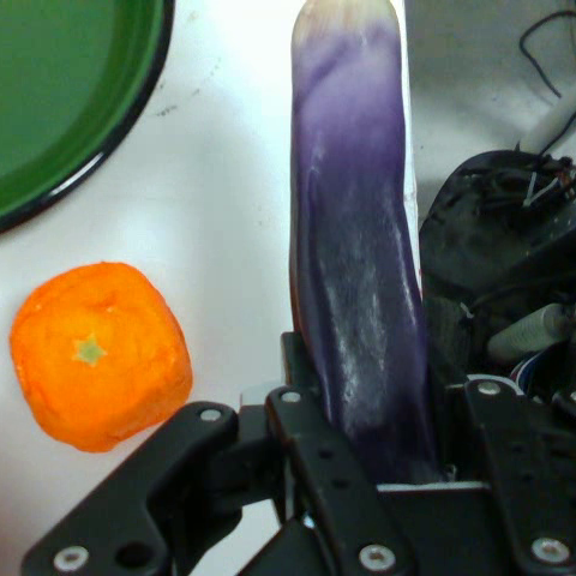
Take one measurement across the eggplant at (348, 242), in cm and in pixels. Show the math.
Real span ≈ 2.9 cm
Edges: (290, 247), (409, 237)
Span in the image = sqrt((409 - 290)^2 + (247 - 237)^2) = 119 px
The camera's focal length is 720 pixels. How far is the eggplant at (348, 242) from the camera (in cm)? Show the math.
Depth = focal length * real span / span in the image = 720 * 2.9 / 119 = 17.5 cm
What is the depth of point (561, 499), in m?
0.10
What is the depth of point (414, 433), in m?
0.16
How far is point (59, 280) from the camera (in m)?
0.24
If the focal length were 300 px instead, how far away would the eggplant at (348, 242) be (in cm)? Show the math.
Depth = focal length * real span / span in the image = 300 * 2.9 / 119 = 7.3 cm
